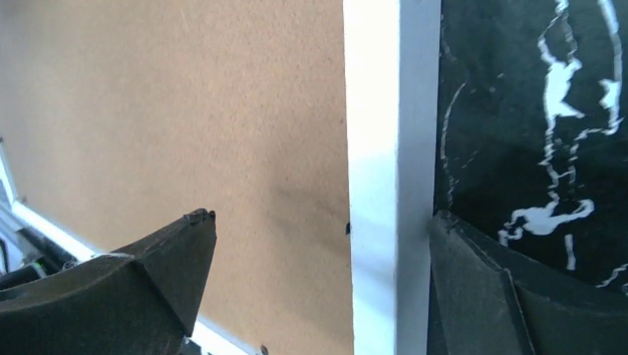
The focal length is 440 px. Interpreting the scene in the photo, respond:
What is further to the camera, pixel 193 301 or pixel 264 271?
pixel 264 271

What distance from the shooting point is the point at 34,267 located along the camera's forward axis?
504mm

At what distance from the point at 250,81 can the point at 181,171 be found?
86mm

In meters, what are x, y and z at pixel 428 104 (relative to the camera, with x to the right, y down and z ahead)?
(0.036, -0.023, 0.134)

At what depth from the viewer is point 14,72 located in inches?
15.27

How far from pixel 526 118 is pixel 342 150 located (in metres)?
0.065

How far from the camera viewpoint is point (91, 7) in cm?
25.9

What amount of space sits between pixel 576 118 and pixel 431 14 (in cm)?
5.0

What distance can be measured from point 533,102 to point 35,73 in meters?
0.372

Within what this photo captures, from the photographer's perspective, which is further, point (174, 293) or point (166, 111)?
point (166, 111)

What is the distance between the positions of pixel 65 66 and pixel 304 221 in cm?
22.9

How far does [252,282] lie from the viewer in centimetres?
23.3

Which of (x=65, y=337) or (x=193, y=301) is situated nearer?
(x=65, y=337)

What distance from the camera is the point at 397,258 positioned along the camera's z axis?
5.67 inches

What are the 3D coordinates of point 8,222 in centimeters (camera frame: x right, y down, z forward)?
(-40.6, 5.9, 60.2)

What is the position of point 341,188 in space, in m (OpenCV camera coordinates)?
(0.011, 0.004, 0.168)

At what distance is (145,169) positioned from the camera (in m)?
0.275

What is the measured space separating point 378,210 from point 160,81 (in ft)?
0.492

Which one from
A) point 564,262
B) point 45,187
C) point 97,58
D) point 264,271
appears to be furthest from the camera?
point 45,187

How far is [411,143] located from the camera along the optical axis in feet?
0.437

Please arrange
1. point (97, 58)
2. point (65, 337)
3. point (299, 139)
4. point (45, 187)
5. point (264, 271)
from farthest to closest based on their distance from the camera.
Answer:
1. point (45, 187)
2. point (97, 58)
3. point (264, 271)
4. point (299, 139)
5. point (65, 337)

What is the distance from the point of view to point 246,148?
7.92 inches

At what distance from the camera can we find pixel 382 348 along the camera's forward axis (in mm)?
161
